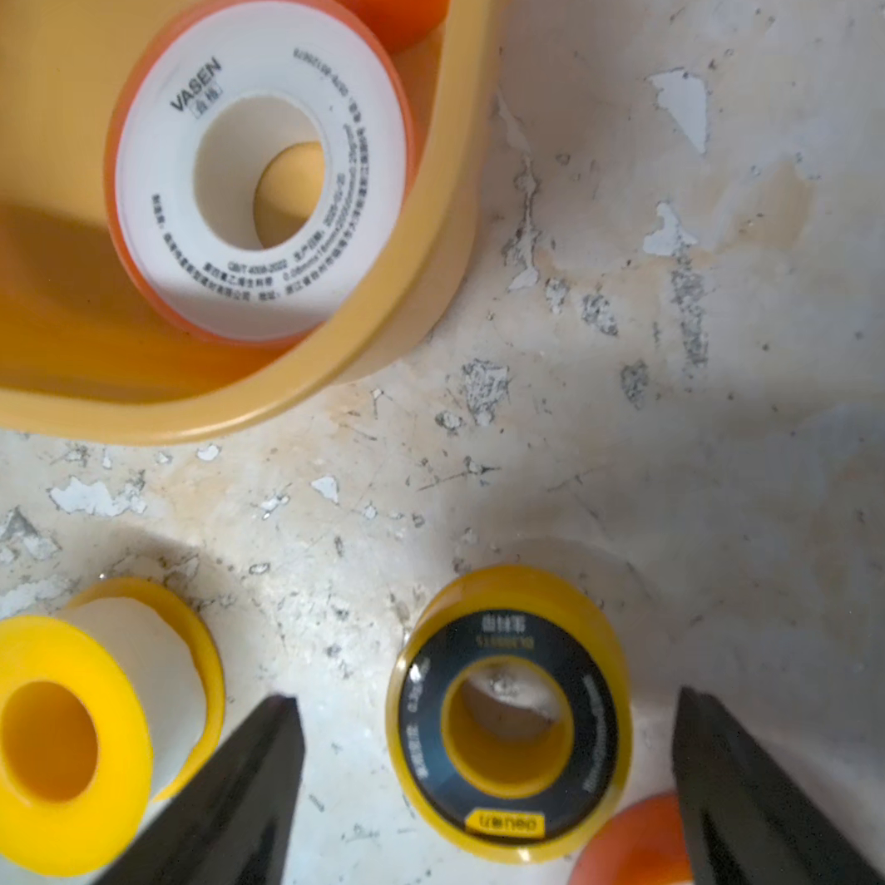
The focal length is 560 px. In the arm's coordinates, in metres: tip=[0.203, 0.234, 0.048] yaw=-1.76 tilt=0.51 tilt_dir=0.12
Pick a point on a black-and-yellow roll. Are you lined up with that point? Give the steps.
Black-and-yellow roll: pixel (515, 800)
Spot straight below the gripper: (487, 663)
Error right in the picture ≈ 0.005 m
Error up in the picture ≈ -0.028 m
Picture right, in the arm's axes = (cos(yaw), sin(yaw)) = (cos(-1.76), sin(-1.76)) = (-0.188, -0.982)
Picture up, in the arm's axes = (-sin(yaw), cos(yaw)) = (0.982, -0.188)
Move = error right × picture right + error up × picture up = 0.005 × (-0.188, -0.982) + (-0.028) × (0.982, -0.188) = (-0.028, 0.000) m
Target = tip + move = (0.203, 0.234) + (-0.028, 0.000) = (0.175, 0.234) m
Distance to move = √((-0.028)² + 0.000²) = 0.028 m
Lined up (within 0.02 m)? 0.028 ≥ 0.02, so no
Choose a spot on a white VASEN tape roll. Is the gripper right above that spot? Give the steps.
White VASEN tape roll: pixel (265, 72)
Spot straight below the gripper: (487, 663)
Error right in the picture ≈ -0.045 m
Error up in the picture ≈ 0.117 m
Picture right, in the arm's axes = (cos(yaw), sin(yaw)) = (cos(-1.76), sin(-1.76)) = (-0.188, -0.982)
Picture up, in the arm's axes = (-sin(yaw), cos(yaw)) = (0.982, -0.188)
Move = error right × picture right + error up × picture up = -0.045 × (-0.188, -0.982) + 0.117 × (0.982, -0.188) = (0.123, 0.022) m
Target = tip + move = (0.203, 0.234) + (0.123, 0.022) = (0.326, 0.256) m
Distance to move = √(0.123² + 0.022²) = 0.125 m
Lined up (within 0.02 m)? 0.125 ≥ 0.02, so no
